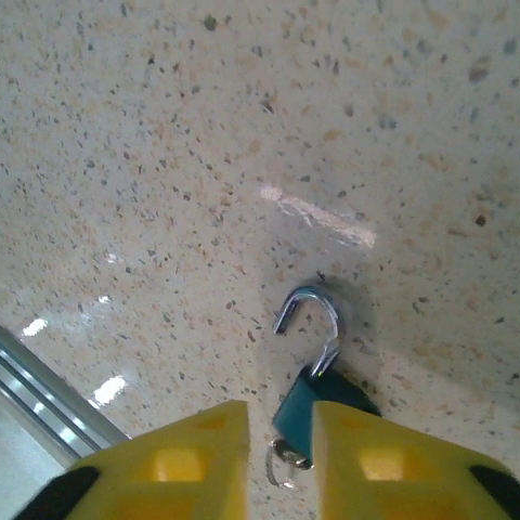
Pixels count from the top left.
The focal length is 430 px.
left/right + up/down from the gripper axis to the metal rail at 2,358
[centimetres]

18.0 centimetres left, then 10.4 centimetres down

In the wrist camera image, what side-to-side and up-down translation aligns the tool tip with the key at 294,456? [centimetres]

0.5 centimetres right, then 3.9 centimetres down

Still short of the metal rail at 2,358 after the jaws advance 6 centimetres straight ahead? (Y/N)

Y

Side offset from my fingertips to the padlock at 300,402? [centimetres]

0.6 centimetres right

